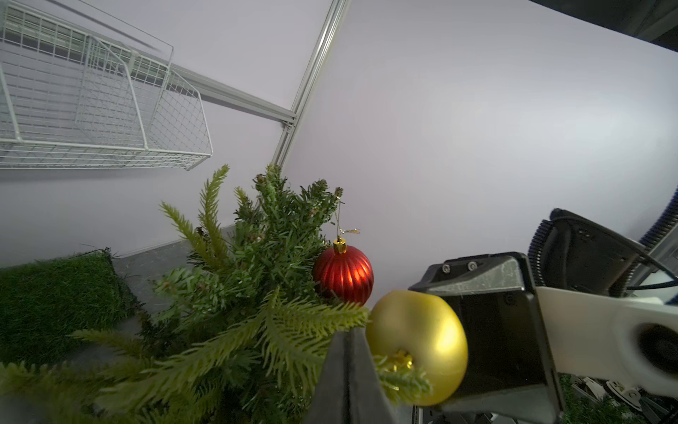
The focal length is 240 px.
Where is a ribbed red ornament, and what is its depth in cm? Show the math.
Location: (343, 273)
Edge pixels: (318, 256), (370, 294)
Apparent size = sqrt((370 - 318)^2 + (294 - 256)^2) = 64 px
True size ≈ 5.5 cm
Distance from the camera = focal length * true size / apparent size = 240 * 5.5 / 64 = 20.6 cm
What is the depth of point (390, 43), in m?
0.73
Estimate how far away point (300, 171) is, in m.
0.87
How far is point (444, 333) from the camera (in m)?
0.11
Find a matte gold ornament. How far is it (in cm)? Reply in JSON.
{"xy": [422, 341], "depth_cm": 10.6}
